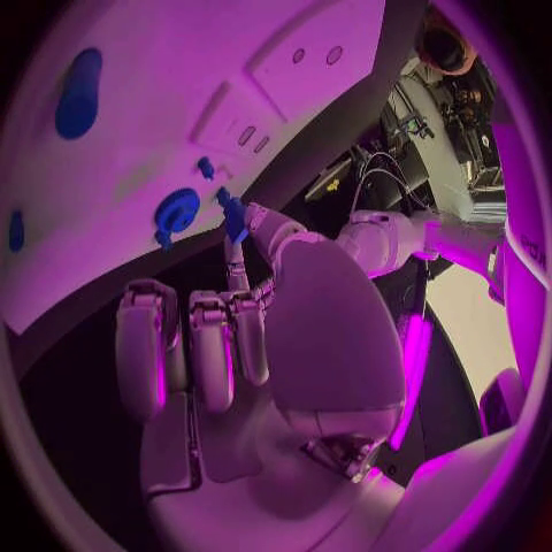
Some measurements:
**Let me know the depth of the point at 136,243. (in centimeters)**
15.4 centimeters

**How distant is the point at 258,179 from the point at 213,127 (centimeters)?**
18.0 centimeters

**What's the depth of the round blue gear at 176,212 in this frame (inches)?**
6.2 inches

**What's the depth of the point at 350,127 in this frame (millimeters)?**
290 millimeters

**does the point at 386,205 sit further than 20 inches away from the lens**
yes

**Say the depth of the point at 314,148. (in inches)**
12.0 inches

